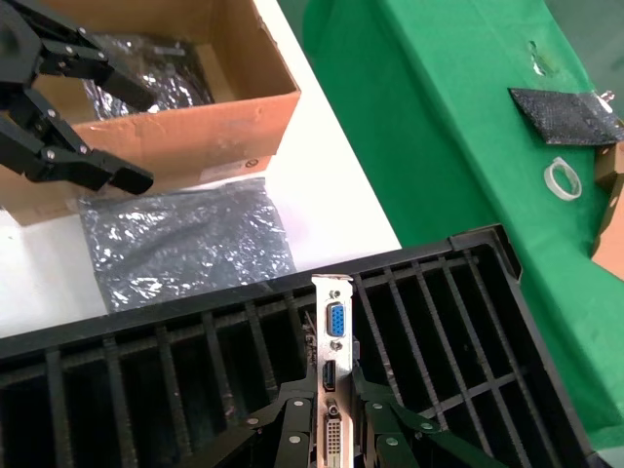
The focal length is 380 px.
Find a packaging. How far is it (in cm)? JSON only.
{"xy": [609, 241], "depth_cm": 78.2}
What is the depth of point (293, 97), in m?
0.414
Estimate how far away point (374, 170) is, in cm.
102.2
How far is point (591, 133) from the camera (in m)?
0.878
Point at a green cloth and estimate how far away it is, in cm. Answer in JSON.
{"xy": [416, 73], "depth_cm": 82.1}
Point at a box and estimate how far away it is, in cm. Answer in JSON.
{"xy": [609, 156], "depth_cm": 87.3}
